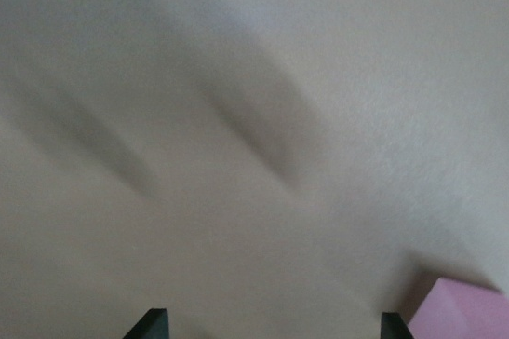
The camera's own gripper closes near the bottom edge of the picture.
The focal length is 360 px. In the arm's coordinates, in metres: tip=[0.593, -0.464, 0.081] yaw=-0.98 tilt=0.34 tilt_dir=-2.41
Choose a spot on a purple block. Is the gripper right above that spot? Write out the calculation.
Purple block: at (467, 324)
Where the gripper would land: (275, 233)
Offset right in the picture ≈ 0.118 m
Offset up in the picture ≈ -0.045 m
Picture right, in the arm's axes = (cos(yaw), sin(yaw)) = (cos(-0.98), sin(-0.98)) = (0.557, -0.830)
Picture up, in the arm's axes = (-sin(yaw), cos(yaw)) = (0.830, 0.557)
Move = offset right · picture right + offset up · picture up = 0.118 · (0.557, -0.830) + (-0.045) · (0.830, 0.557) = (0.028, -0.123) m
Goal = tip + move = (0.593, -0.464) + (0.028, -0.123) = (0.621, -0.587) m
Length of the move = √(0.028² + (-0.123)²) = 0.126 m
Lined up (within 0.02 m)? 0.126 ≥ 0.02, so no
